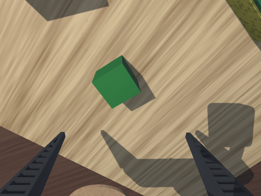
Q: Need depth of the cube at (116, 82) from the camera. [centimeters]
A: 13.8
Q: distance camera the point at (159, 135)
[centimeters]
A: 20.4
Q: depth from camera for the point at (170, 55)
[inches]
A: 6.3
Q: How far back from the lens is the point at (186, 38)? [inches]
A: 6.1
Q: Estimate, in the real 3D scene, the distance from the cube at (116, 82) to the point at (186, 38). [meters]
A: 0.078
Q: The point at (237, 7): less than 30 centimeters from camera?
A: Yep
